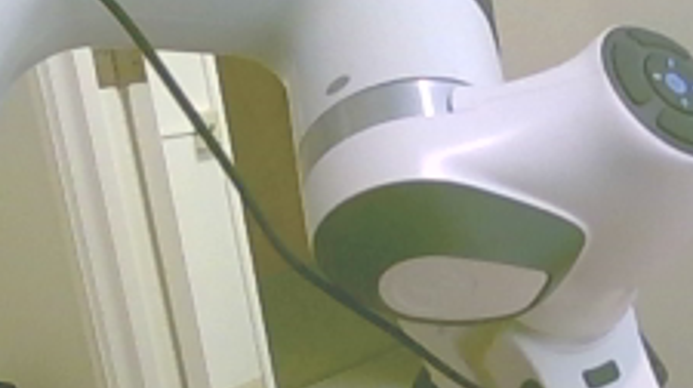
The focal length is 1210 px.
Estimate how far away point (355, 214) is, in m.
0.46
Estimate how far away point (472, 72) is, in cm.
49.2
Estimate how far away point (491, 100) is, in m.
0.47
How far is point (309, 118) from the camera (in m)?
0.49
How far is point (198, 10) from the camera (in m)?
0.50
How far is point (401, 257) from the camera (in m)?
0.46
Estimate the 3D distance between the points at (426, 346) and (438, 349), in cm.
1.2
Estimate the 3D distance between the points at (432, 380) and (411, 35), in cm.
24.9
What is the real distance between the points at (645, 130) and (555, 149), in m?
0.04
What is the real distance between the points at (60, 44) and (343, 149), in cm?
12.2
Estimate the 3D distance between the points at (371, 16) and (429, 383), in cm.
25.5
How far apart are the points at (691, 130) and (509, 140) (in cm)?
7.2
